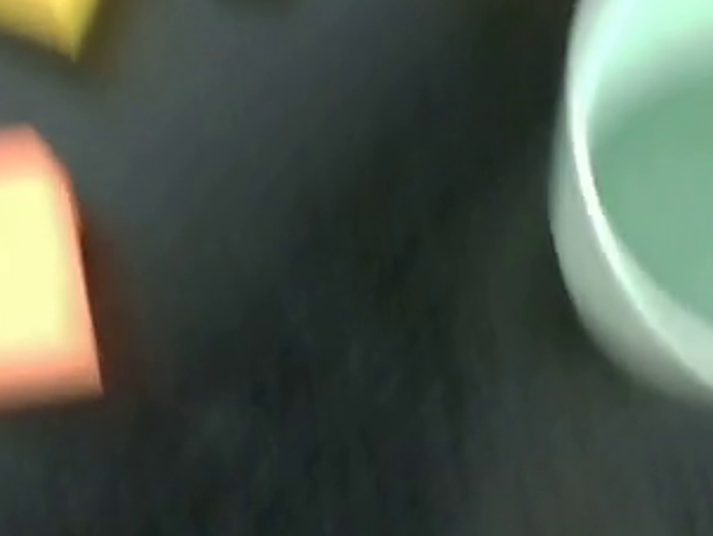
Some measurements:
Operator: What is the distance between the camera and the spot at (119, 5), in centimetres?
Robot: 31.7 centimetres
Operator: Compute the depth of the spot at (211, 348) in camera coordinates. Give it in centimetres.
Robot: 30.0 centimetres
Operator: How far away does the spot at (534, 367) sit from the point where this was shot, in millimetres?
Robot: 300 millimetres
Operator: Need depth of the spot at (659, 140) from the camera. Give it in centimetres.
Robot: 30.3 centimetres
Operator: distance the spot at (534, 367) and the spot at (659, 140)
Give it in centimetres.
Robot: 5.4 centimetres
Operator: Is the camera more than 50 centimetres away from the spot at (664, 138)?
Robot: No
